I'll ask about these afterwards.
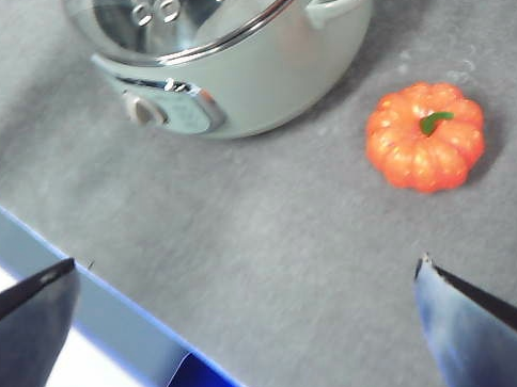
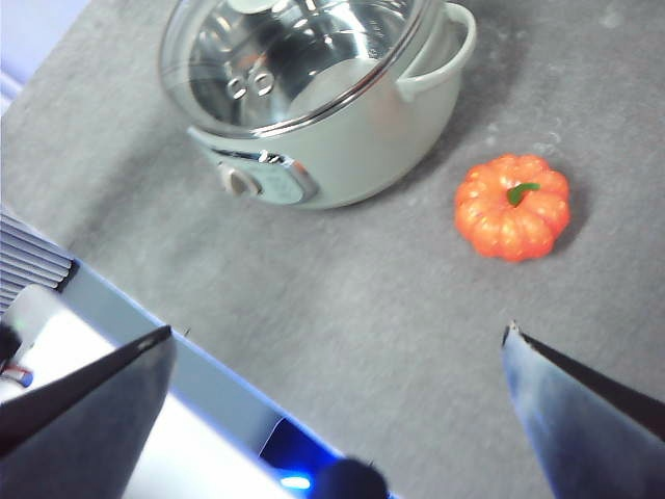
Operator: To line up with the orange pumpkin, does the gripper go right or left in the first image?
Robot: Right
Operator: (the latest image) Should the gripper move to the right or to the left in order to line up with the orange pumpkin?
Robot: Right
